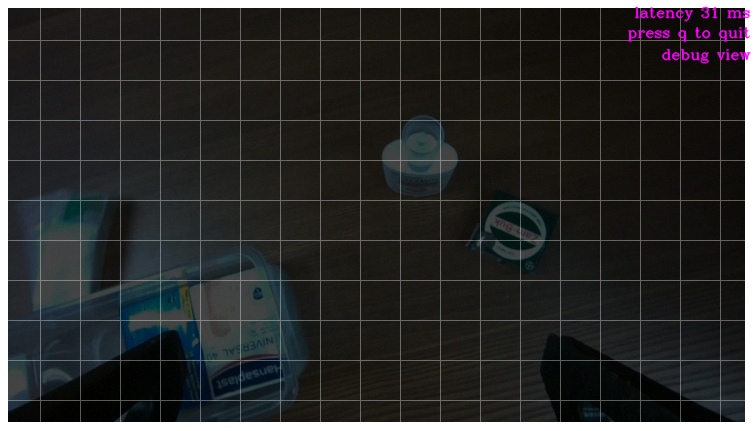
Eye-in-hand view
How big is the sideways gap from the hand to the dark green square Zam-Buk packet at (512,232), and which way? 132 mm to the right
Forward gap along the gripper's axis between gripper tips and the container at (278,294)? 230 mm
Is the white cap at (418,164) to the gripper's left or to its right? right
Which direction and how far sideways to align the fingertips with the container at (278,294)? 95 mm to the left
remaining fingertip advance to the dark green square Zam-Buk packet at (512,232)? 246 mm
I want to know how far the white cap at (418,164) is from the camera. 293 mm
